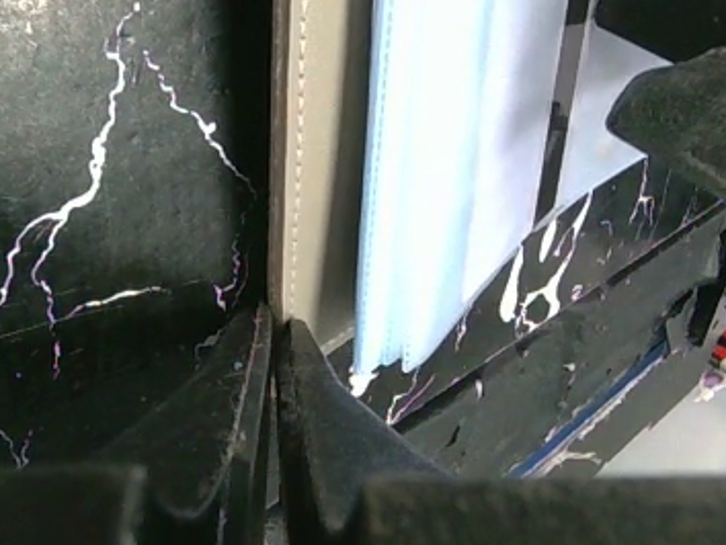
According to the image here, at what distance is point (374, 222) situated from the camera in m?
0.133

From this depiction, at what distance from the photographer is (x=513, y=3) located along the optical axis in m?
0.141

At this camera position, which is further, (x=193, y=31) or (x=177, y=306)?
(x=177, y=306)

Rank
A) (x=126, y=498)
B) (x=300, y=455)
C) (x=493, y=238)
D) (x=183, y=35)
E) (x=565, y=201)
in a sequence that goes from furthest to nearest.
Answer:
(x=565, y=201) > (x=493, y=238) > (x=183, y=35) > (x=300, y=455) > (x=126, y=498)

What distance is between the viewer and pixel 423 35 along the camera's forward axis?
0.123 m

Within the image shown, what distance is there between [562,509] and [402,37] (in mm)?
95

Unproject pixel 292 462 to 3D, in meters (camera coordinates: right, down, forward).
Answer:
(-0.007, 0.019, 0.081)

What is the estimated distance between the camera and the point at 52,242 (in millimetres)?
109

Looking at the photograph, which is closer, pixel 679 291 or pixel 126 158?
pixel 126 158

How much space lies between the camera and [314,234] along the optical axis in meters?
0.134

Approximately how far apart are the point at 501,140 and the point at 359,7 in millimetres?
51

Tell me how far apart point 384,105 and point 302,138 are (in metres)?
0.013

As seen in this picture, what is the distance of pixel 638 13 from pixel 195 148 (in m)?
0.106

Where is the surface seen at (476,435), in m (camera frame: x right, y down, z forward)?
(0.036, 0.052, 0.267)

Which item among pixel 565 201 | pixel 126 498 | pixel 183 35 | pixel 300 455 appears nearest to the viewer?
pixel 126 498

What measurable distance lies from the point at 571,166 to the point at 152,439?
141 mm

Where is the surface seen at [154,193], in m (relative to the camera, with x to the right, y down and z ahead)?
(-0.031, -0.012, 0.119)

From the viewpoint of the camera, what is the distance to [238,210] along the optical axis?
13.4cm

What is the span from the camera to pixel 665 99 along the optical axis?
0.438 feet

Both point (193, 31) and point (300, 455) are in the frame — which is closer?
point (300, 455)

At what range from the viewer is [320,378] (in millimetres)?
108

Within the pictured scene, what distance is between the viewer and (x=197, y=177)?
0.124 meters

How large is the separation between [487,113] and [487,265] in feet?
0.131
